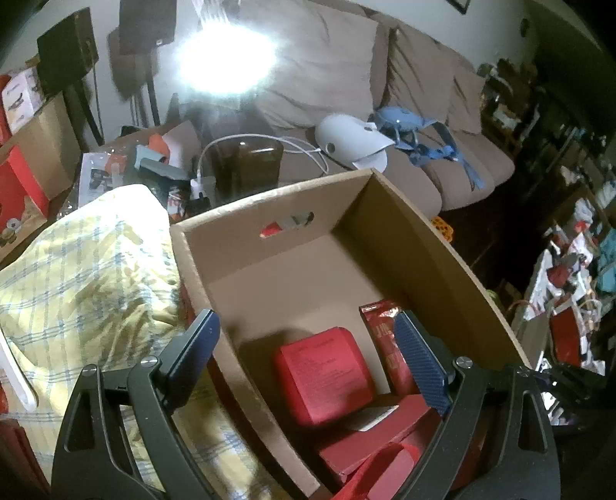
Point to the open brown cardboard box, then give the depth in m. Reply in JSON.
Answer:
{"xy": [270, 208], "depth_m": 0.234}

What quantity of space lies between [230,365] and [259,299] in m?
0.148

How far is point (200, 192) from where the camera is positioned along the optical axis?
41.6cm

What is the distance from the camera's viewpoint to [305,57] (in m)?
0.574

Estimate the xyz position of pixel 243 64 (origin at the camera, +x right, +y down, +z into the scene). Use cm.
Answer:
(-11.8, -34.5, 33.8)

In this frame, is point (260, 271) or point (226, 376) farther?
point (260, 271)

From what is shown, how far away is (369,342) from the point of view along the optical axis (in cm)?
26.6

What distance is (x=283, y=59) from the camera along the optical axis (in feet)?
1.801

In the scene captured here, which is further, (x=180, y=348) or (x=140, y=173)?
(x=140, y=173)

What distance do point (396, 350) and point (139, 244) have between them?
0.307 metres

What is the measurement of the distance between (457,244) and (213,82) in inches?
53.46

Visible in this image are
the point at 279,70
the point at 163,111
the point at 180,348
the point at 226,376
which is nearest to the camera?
the point at 180,348

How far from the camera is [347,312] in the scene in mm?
285

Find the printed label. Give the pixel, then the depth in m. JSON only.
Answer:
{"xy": [323, 379], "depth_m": 0.173}

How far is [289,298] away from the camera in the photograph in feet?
0.933

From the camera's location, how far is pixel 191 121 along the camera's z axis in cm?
57.3

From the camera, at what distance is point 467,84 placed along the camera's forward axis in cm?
100.8

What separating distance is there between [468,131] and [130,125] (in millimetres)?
1932

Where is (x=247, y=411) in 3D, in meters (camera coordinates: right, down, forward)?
(-0.035, 0.099, 0.115)
